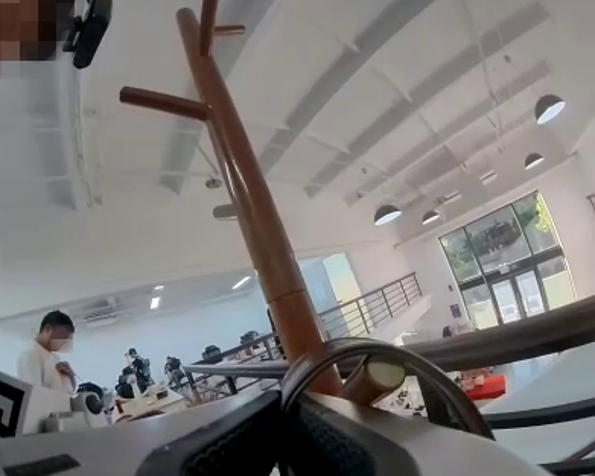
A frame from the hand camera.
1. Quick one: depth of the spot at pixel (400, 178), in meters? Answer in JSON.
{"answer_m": 5.17}
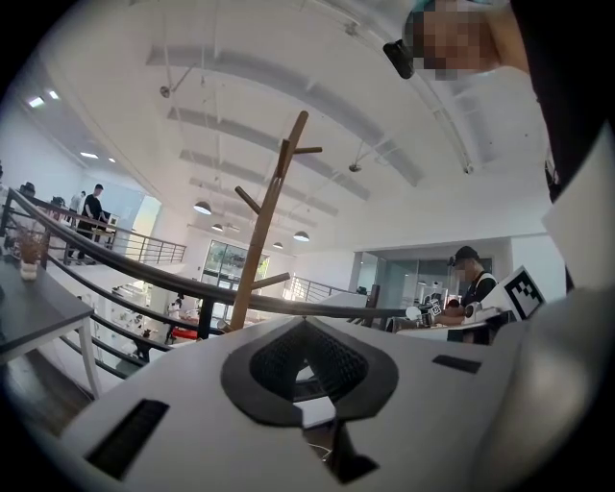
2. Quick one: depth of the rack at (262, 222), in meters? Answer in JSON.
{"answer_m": 0.31}
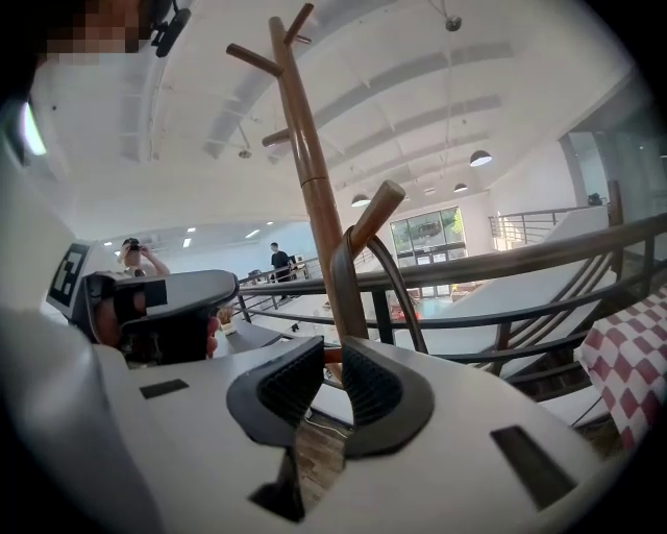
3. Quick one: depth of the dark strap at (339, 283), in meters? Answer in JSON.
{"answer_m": 0.13}
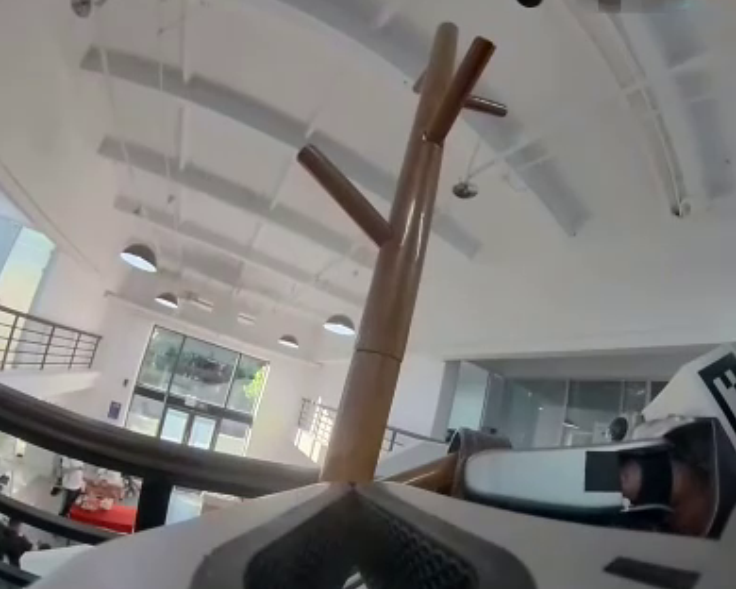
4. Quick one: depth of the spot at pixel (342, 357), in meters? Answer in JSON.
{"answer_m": 6.07}
